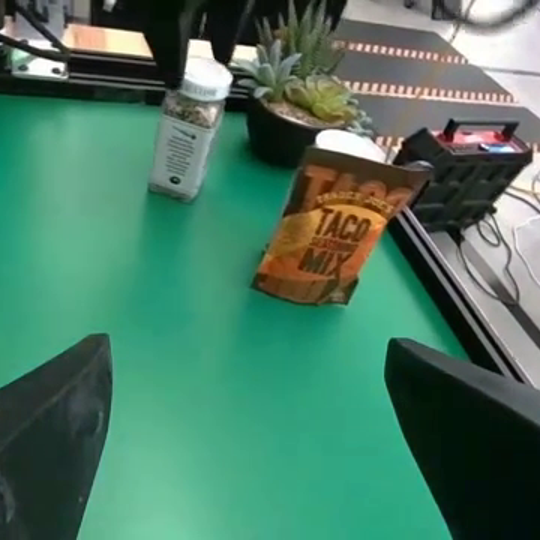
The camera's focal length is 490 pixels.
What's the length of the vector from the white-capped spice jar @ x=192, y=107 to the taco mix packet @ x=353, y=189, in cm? 13.6 cm
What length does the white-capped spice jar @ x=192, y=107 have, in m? 0.112 m
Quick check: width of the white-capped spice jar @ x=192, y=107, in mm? 43 mm
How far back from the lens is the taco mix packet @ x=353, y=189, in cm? 30.1 cm
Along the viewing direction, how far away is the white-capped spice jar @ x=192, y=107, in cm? 35.9 cm
